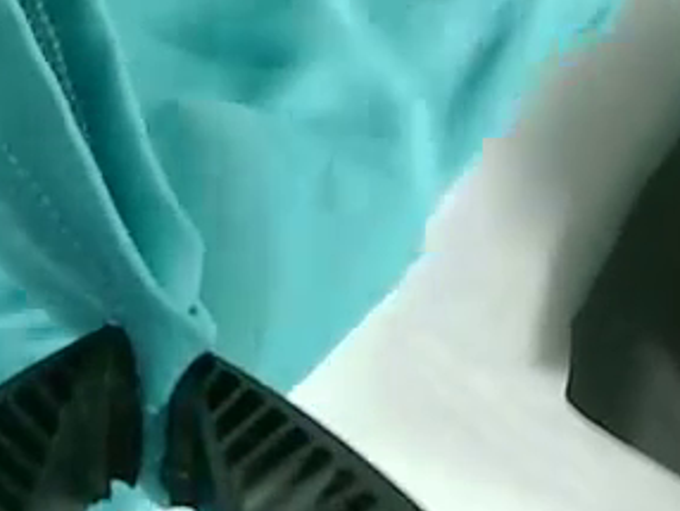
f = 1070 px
Prompt: Which is nearer to us in this shot, the point at (236,421) or the point at (640,488)?
Response: point at (236,421)

Prompt: Give me the depth of the point at (353,131). Measure in millimetres. Leave out the unit.
Response: 210

Prompt: Is the point at (96,355) nearer the camera than the point at (607,343) is?
Response: yes

Prompt: Camera distance of the point at (647,336)? Measure in millimetres. Leave out the unit.
Response: 235

Prompt: From where this photo was taken, how far away is the point at (631,234)? Measure in millimetres. Leave out the unit.
Response: 243

Prompt: how far is it the point at (607,343) to the point at (353,131)
Measure in millimetres. Leave out the unit.
Response: 75

